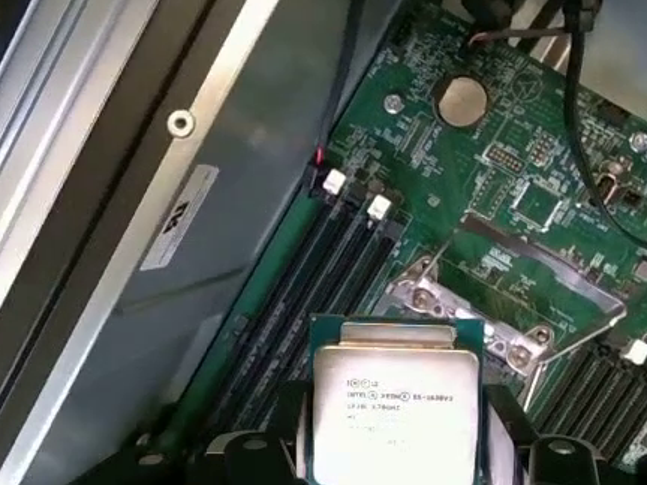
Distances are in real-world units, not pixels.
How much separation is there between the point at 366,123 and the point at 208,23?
0.506 ft

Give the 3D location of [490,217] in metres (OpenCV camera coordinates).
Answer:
(0.070, -0.010, 0.244)

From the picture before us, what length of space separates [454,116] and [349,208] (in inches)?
2.27

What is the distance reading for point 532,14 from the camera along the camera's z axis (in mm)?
254

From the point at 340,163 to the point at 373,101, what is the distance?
0.030 meters

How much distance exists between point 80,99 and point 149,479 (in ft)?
0.810

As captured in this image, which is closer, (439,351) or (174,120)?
(174,120)

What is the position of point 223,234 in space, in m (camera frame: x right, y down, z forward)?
(-0.032, -0.003, 0.195)

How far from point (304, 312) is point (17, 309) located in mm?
156

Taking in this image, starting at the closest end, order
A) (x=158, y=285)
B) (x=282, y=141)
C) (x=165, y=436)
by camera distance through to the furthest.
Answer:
(x=158, y=285) < (x=282, y=141) < (x=165, y=436)

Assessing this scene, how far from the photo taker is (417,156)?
248 millimetres

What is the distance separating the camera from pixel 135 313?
15.9cm

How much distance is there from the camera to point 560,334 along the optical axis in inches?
9.53

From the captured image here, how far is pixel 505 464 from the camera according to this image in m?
0.115

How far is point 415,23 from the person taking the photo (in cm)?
24.4

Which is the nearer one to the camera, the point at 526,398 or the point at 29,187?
the point at 526,398

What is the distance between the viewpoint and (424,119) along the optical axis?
0.247m

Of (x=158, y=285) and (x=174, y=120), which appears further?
(x=158, y=285)

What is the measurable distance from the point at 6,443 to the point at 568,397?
20.8 centimetres

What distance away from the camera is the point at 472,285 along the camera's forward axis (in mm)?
247

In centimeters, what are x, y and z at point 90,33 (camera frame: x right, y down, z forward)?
(-11.4, -10.3, 29.3)

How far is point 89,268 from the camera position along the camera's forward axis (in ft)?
0.352

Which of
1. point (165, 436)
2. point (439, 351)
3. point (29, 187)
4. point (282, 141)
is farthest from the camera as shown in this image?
point (29, 187)
